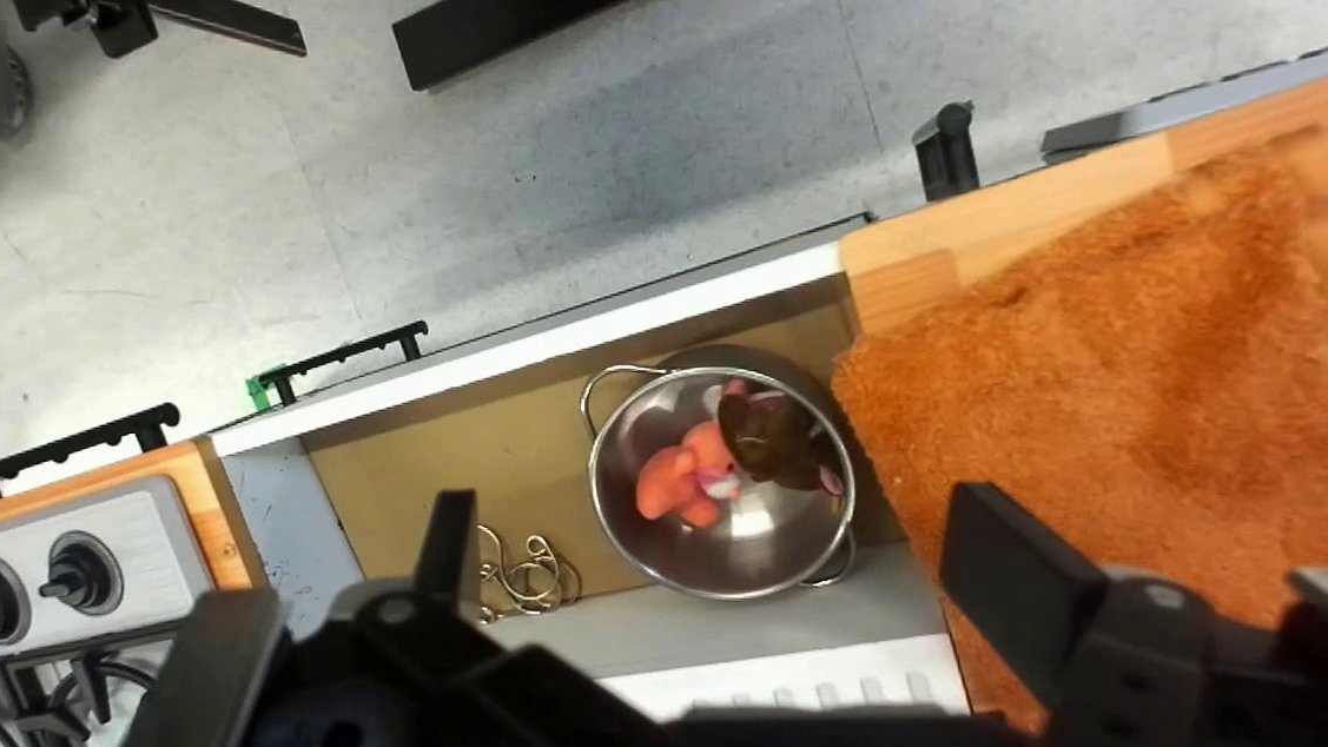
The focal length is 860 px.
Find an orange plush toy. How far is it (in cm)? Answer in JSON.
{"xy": [686, 478], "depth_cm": 42.7}
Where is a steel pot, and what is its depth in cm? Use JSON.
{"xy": [765, 552], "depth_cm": 42.8}
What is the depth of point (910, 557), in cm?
41.2
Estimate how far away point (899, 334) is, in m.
0.301
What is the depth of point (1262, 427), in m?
0.273
